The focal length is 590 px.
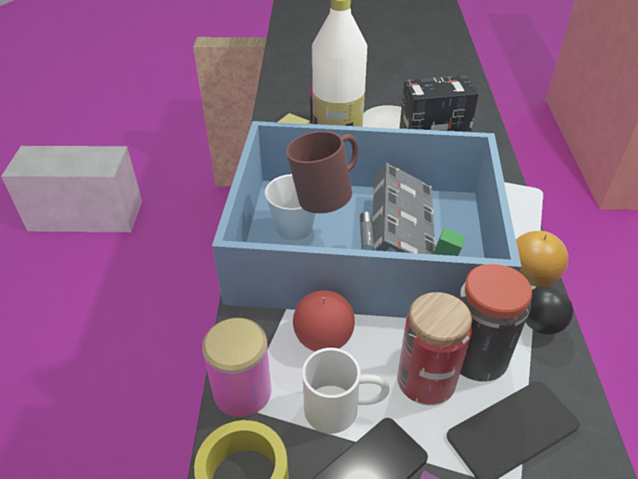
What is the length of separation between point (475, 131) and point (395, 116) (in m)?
0.162

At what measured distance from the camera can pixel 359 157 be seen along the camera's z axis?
3.316 feet

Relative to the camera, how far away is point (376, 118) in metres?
1.203

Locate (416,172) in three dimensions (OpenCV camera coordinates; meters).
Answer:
(0.169, -0.115, 1.021)

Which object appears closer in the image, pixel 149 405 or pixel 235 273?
pixel 235 273

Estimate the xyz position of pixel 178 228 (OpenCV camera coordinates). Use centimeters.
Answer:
(-54.7, -4.2, 229.4)

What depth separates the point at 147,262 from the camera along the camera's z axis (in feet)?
7.102

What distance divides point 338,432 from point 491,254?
0.352 m

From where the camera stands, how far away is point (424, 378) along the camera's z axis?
27.53 inches

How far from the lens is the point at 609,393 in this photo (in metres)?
1.764

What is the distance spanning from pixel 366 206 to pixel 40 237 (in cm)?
169.7

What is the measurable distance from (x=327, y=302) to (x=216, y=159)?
1.715 m

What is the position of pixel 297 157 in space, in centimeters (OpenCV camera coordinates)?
(-3.3, -12.3, 88.6)

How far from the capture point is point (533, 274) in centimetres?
84.2

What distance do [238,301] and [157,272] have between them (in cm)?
135.6

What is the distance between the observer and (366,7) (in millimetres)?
1621

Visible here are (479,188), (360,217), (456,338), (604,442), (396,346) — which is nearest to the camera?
(456,338)

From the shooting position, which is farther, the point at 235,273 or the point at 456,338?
the point at 235,273

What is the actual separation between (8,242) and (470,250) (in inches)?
76.01

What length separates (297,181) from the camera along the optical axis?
2.811ft

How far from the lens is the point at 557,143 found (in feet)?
8.840

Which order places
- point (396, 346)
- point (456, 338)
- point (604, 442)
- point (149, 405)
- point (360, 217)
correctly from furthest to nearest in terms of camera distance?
1. point (149, 405)
2. point (360, 217)
3. point (396, 346)
4. point (604, 442)
5. point (456, 338)

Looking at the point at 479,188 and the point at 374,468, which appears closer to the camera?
the point at 374,468
